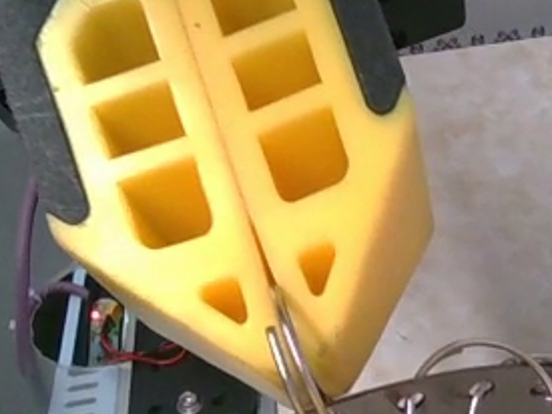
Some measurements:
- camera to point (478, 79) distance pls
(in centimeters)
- I'd estimate 64.3cm.
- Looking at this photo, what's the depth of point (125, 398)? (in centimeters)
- I'd say 45.2cm.
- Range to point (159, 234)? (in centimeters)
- Point (159, 234) sits about 11.1cm away.
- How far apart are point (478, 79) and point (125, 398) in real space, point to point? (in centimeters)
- I'd say 38.2cm.
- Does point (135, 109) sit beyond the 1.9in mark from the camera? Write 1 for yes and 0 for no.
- 1
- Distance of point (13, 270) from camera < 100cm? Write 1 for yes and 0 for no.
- 1
